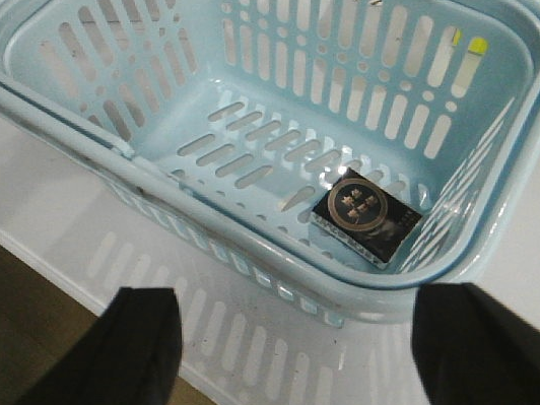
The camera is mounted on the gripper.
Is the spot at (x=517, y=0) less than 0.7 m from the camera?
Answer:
Yes.
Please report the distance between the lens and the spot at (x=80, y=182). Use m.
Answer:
0.46 m.
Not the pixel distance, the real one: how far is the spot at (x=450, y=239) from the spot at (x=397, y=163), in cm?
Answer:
22 cm.
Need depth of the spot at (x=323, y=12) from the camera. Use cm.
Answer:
38 cm.
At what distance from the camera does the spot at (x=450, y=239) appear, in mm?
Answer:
231 mm.
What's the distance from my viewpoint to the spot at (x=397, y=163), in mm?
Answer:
447 mm.
